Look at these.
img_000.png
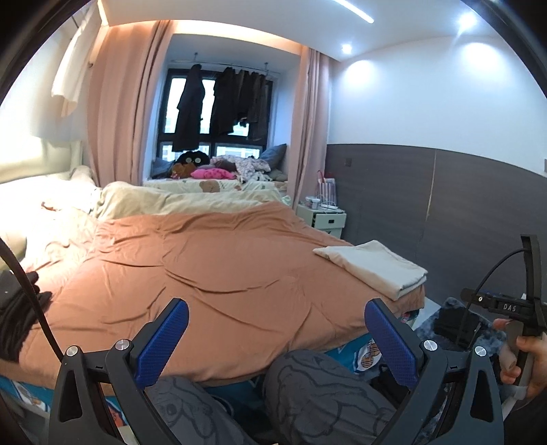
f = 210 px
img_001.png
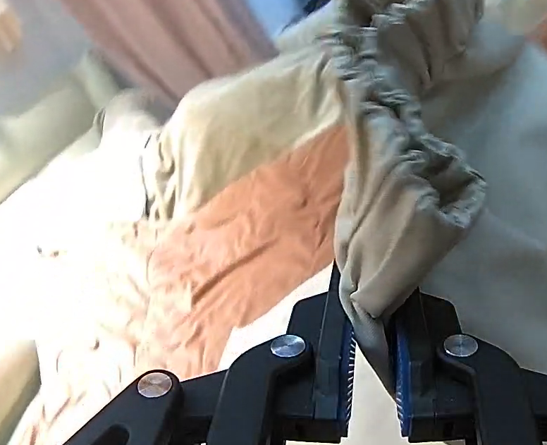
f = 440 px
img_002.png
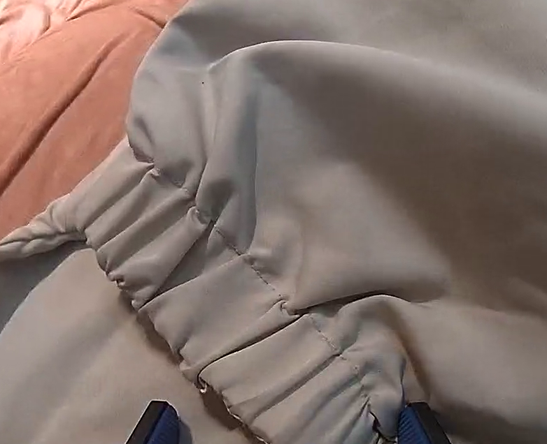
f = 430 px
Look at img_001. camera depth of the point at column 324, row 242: 0.6m
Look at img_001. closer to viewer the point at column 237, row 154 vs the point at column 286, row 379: The point at column 286, row 379
